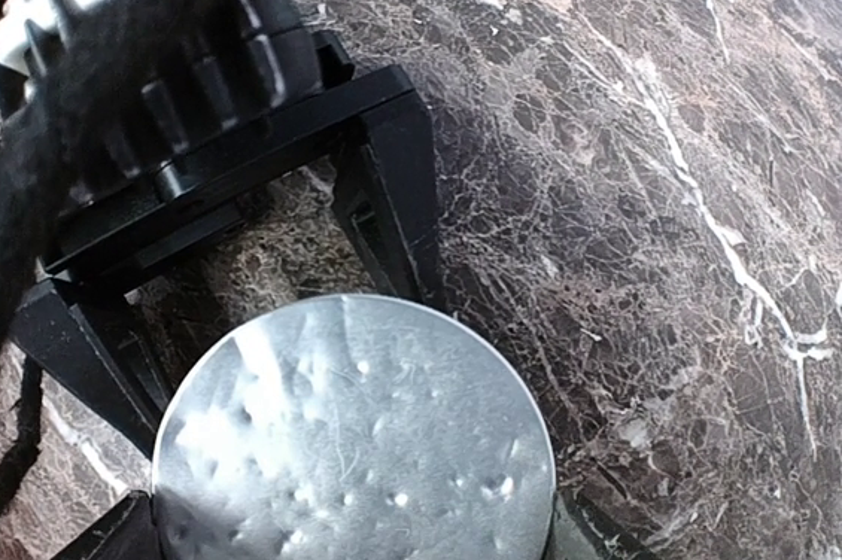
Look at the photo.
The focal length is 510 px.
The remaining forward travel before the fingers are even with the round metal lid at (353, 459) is 0.6 centimeters.
